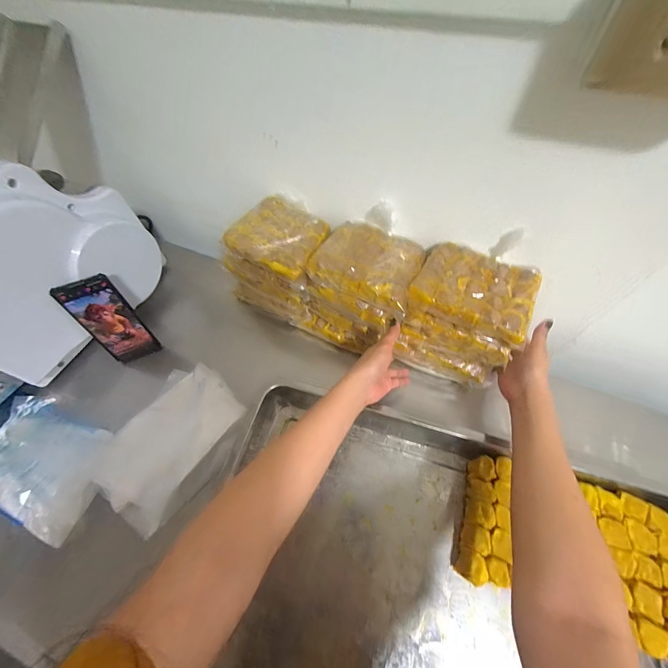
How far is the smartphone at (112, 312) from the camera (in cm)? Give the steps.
Edges: (75, 281), (149, 355)
Actual span parallel to the image plane: about 17.4 cm
Span in the image = sqrt((149 - 75)^2 + (355 - 281)^2) = 105 px
Focal length: about 310 px
Distance from the camera = focal length * actual span / span in the image = 310 * 17.4 / 105 = 51.4 cm
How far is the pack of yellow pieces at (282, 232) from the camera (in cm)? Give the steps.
Edges: (230, 226), (304, 272)
Actual span parallel to the image plane: about 13.9 cm
Span in the image = sqrt((304 - 230)^2 + (272 - 226)^2) = 87 px
Distance from the camera = focal length * actual span / span in the image = 310 * 13.9 / 87 = 49.5 cm
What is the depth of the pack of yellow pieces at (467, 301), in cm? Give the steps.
Edges: (421, 266), (533, 313)
Actual span parallel to the image plane: about 16.3 cm
Span in the image = sqrt((533 - 421)^2 + (313 - 266)^2) = 121 px
Distance from the camera = focal length * actual span / span in the image = 310 * 16.3 / 121 = 41.8 cm
